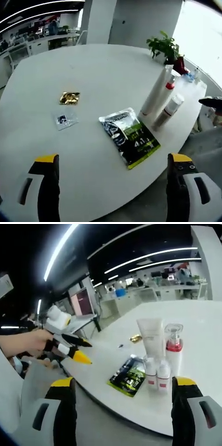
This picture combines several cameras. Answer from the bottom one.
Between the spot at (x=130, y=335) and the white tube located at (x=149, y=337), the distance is 35 cm.
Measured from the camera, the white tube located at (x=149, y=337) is 21 cm away.
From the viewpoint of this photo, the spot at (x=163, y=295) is 202 cm away.
